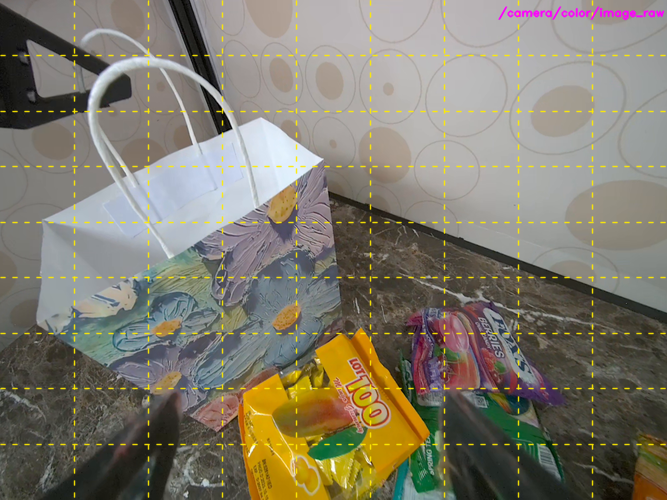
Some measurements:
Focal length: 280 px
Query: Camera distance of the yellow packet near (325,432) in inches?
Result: 11.4 inches or so.
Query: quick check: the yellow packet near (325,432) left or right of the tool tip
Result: Right.
